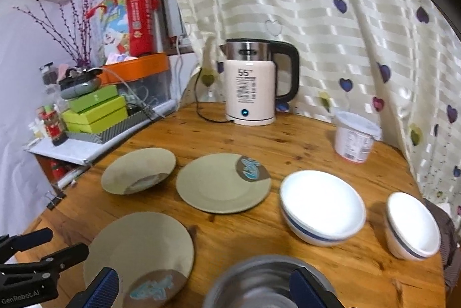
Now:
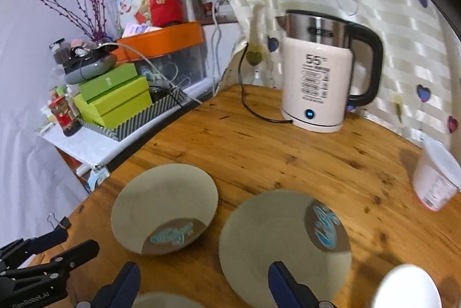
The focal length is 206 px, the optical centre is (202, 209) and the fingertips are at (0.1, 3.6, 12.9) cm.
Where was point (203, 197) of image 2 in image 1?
[165, 162]
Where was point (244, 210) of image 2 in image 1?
[193, 164]
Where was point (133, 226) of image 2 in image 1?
[117, 184]
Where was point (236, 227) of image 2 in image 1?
[188, 173]
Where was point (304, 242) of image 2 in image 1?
[236, 178]
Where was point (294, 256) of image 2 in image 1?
[229, 186]
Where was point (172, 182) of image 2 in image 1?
[144, 158]
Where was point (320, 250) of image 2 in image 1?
[247, 181]
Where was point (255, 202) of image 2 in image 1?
[201, 160]
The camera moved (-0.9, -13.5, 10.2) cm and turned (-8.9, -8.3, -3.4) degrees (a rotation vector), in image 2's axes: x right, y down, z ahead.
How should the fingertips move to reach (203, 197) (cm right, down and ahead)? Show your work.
In image 1: (165, 162)
Lens distortion: small
Without the rotation = (165, 162) rotated by (8.9, 8.3, 3.4) degrees = (198, 126)
Shift in y = 126 - 197 = -71 px
Pixels from centre = 126 - 209 = -83 px
Depth = (focal length * move down - pixels from centre * move ahead) / shift = (206 * (-13.5) - (-83) * 10.2) / (-71) = (-2781 - (-846.6)) / (-71) = -1934.4 / (-71) = 27.2 cm
Right of the camera = (x - centre x) * depth / focal length = (203 - 202) * 27.2 / 206 = 0.1 cm
Down from the camera = (y - centre y) * depth / focal length = (197 - 209) * 27.2 / 206 = -1.6 cm
Offset = (right, down, depth) - fingertips = (0.1, -1.6, 27.2) - (0.1, 3.6, 12.9) = (0.0, -5.2, 14.3) cm
If I closed now, would that point be between the fingertips? no
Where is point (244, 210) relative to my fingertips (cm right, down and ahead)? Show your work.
In image 1: (193, 164)
Lens distortion: small
Without the rotation = (193, 164) rotated by (8.9, 8.3, 3.4) degrees = (227, 129)
Shift in y = 129 - 210 = -81 px
Pixels from centre = 129 - 209 = -80 px
Depth = (focal length * move down - pixels from centre * move ahead) / shift = (206 * (-13.5) - (-80) * 10.2) / (-81) = (-2781 - (-816)) / (-81) = -1965 / (-81) = 24.3 cm
Right of the camera = (x - centre x) * depth / focal length = (244 - 202) * 24.3 / 206 = 5.0 cm
Down from the camera = (y - centre y) * depth / focal length = (210 - 209) * 24.3 / 206 = 0.1 cm
Offset = (right, down, depth) - fingertips = (5.0, 0.1, 24.3) - (0.1, 3.6, 12.9) = (4.9, -3.5, 11.4) cm
If I closed now, would that point be between the fingertips? no
